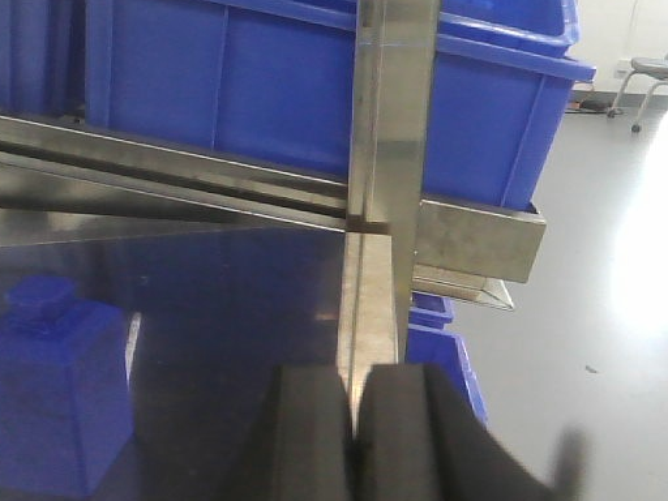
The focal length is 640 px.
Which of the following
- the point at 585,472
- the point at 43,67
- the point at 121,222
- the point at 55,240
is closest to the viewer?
the point at 55,240

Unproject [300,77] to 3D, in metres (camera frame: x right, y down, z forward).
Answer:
(-0.030, -0.158, 0.589)

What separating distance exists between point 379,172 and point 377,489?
470mm

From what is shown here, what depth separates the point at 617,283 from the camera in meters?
2.12

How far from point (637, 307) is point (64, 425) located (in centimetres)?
201.6

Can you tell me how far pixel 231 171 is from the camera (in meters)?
0.61

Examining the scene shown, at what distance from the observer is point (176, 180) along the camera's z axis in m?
0.61

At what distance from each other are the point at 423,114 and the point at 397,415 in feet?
1.46

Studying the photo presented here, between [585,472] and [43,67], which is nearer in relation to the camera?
[43,67]

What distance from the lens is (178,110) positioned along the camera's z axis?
61.0cm

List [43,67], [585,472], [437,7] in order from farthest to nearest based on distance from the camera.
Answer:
[585,472]
[43,67]
[437,7]

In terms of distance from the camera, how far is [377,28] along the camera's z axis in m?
0.50

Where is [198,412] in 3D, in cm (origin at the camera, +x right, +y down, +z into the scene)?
(-6.9, 8.3, 33.7)

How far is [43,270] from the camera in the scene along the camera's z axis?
0.47 meters

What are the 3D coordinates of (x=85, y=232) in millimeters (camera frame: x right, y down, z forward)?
(-203, -15, 539)

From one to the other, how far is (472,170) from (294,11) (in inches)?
8.63

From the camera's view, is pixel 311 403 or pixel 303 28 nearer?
pixel 311 403

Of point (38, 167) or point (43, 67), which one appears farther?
point (43, 67)

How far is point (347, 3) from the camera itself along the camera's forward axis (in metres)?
0.56

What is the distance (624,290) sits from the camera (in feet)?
6.82

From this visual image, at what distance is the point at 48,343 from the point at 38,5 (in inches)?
17.96

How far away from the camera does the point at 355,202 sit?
56.0 cm

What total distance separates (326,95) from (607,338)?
1.50 meters
